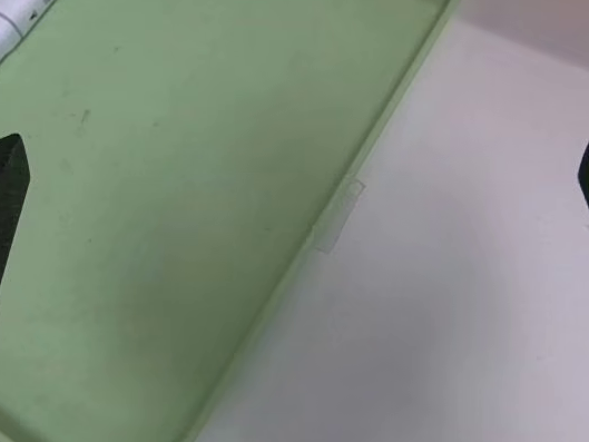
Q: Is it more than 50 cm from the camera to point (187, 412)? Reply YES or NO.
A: NO.
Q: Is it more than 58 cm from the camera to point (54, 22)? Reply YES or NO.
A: NO.
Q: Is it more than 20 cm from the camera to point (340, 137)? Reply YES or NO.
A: YES.
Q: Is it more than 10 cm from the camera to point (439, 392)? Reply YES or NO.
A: YES.
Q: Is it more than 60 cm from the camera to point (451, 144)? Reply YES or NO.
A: NO.
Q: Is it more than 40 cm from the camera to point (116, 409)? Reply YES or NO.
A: NO.
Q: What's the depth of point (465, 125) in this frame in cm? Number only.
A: 27.9
